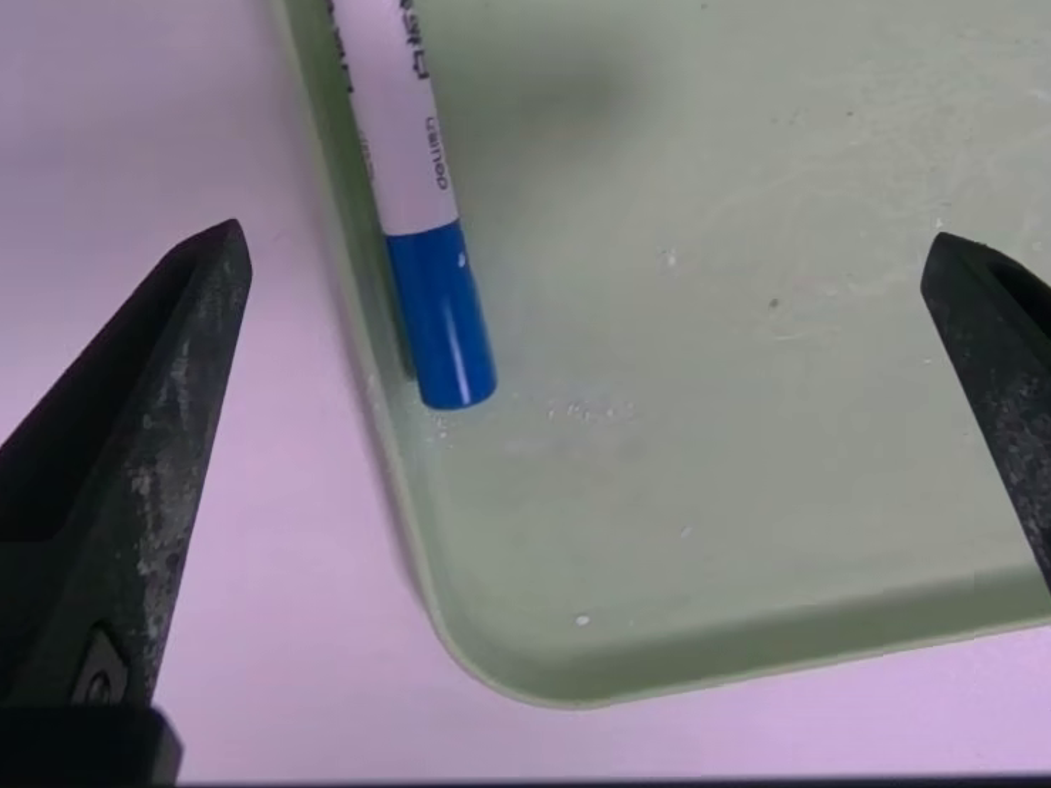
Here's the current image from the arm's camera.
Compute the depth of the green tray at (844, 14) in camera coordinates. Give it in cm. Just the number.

18.4

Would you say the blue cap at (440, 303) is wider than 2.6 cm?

no

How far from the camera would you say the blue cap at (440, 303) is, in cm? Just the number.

18.3

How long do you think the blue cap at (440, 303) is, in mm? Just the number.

37

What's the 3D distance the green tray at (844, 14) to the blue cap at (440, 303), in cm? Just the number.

10.0

